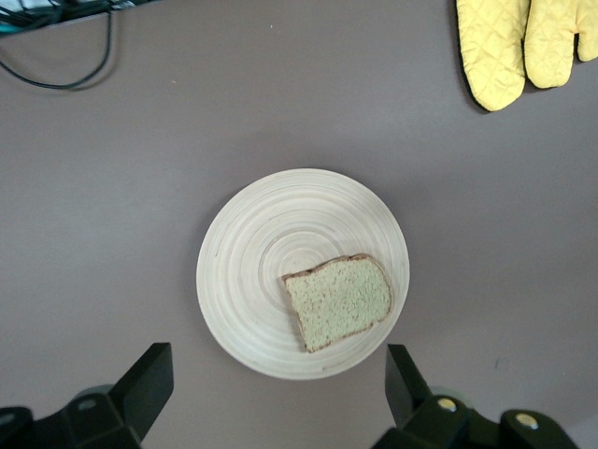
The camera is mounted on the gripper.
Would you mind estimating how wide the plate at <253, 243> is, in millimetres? 308 mm
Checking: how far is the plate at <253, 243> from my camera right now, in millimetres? 520 mm
